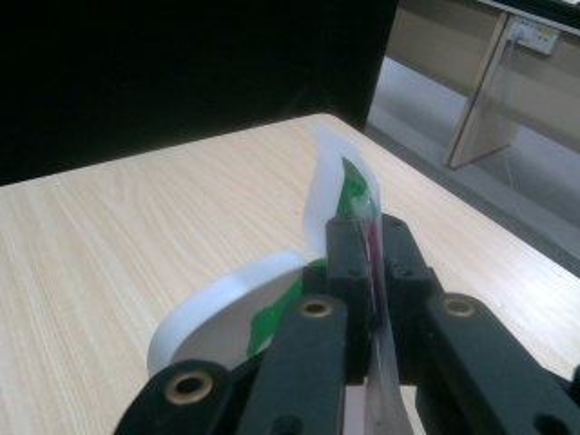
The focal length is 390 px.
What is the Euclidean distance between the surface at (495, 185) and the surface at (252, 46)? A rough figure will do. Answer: 137 cm.
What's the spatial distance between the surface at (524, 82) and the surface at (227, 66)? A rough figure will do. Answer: 121 cm.
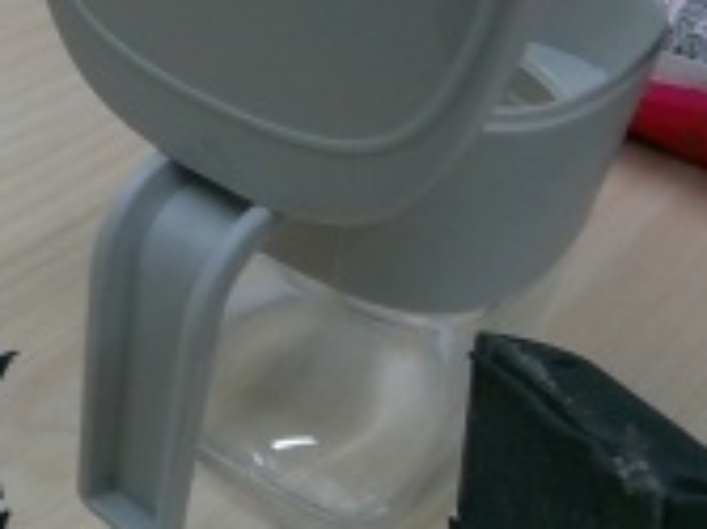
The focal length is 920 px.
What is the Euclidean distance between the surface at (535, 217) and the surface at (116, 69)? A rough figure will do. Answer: 7 cm.
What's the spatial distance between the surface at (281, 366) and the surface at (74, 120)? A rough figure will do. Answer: 13 cm.
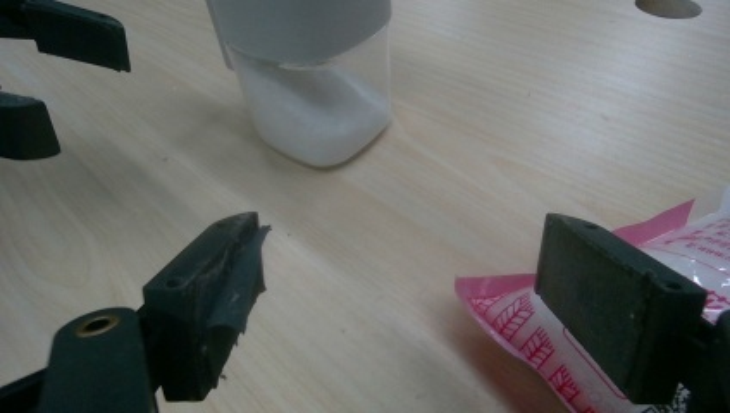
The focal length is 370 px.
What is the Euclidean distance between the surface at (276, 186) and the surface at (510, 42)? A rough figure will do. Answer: 22 cm.
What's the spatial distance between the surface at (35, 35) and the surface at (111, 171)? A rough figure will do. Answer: 8 cm.
